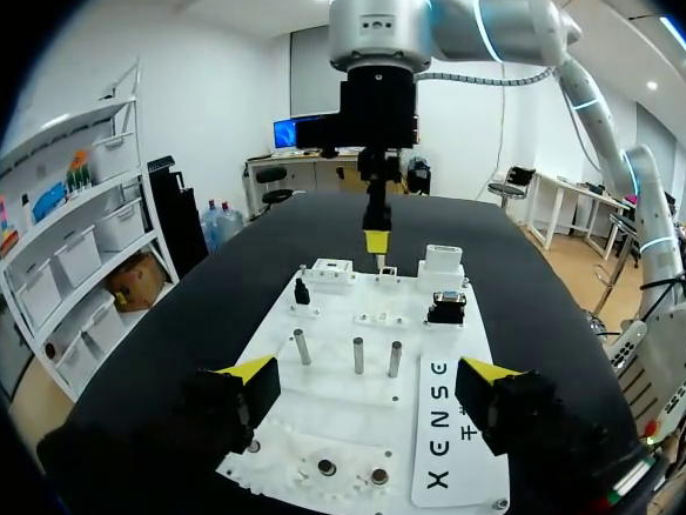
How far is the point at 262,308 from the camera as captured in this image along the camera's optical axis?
305mm

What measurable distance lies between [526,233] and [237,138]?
3.490 meters

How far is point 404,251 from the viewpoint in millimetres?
424

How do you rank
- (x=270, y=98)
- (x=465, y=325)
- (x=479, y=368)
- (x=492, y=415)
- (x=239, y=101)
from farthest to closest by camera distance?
(x=270, y=98), (x=239, y=101), (x=465, y=325), (x=479, y=368), (x=492, y=415)

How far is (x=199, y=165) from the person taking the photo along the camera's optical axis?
1934mm

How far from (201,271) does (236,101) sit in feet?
8.679

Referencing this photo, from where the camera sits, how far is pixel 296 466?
124 millimetres

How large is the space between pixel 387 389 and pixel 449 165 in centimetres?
302.9

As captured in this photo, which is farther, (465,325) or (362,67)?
(465,325)

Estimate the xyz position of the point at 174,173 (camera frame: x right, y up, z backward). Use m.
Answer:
(-1.212, 0.605, -1.393)

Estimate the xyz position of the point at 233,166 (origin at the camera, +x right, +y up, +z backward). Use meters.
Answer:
(-1.210, 0.994, -2.388)

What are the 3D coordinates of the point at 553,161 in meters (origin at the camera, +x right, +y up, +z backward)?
(2.279, 1.116, -1.835)

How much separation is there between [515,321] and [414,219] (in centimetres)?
37.8

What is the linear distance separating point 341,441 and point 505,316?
243 millimetres

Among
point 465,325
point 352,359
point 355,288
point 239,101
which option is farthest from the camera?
point 239,101

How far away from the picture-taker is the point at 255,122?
8.359 feet

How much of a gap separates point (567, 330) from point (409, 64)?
0.358 metres

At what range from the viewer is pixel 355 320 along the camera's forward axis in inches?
10.60

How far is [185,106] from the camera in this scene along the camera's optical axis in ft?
5.159

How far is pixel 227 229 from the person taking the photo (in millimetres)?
1862

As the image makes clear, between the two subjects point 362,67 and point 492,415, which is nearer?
point 492,415

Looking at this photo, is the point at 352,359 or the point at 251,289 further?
the point at 251,289

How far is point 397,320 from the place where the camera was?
0.263 metres
